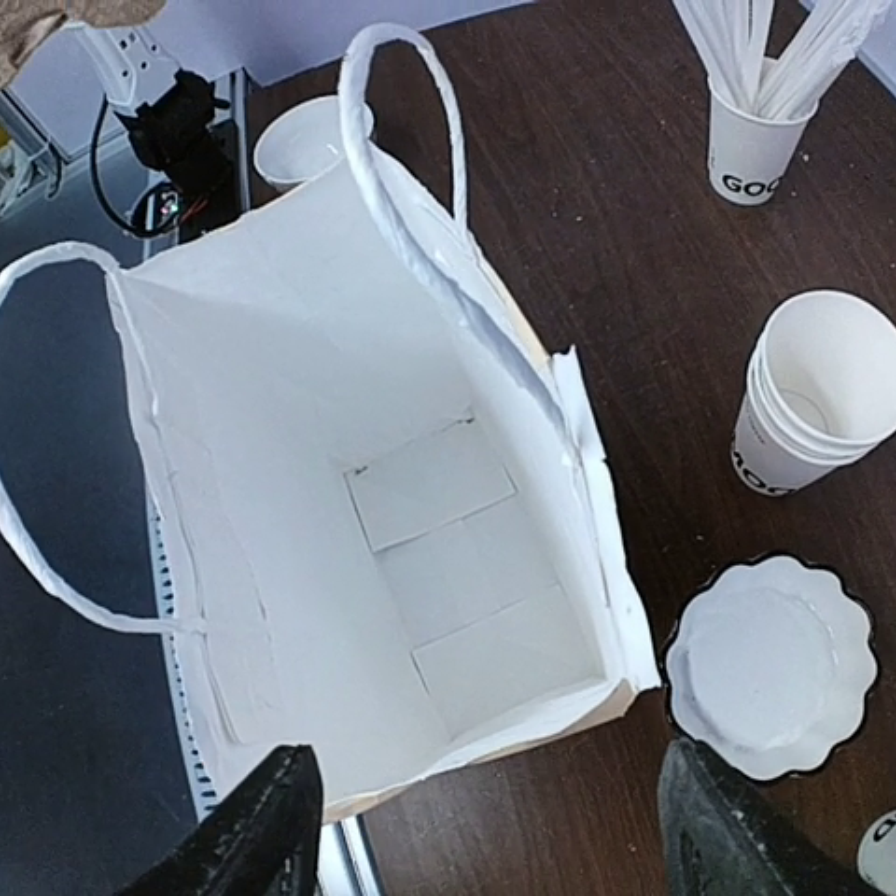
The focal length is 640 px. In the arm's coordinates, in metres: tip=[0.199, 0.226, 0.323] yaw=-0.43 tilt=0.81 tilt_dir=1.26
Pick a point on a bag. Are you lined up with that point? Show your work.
Bag: at (378, 471)
Spot straight below the gripper: (520, 748)
Offset right in the picture ≈ -0.119 m
Offset up in the picture ≈ 0.170 m
Picture right, in the arm's axes = (cos(yaw), sin(yaw)) = (cos(-0.43), sin(-0.43)) = (0.909, -0.417)
Picture up, in the arm's axes = (-sin(yaw), cos(yaw)) = (0.417, 0.909)
Move = offset right * picture right + offset up * picture up = -0.119 * (0.909, -0.417) + 0.170 * (0.417, 0.909) = (-0.037, 0.204) m
New position = tip + move = (0.199, 0.226) + (-0.037, 0.204) = (0.162, 0.430) m
Length of the move = sqrt((-0.037)^2 + 0.204^2) = 0.207 m
Lined up (within 0.02 m)? 0.207 >= 0.02, so no
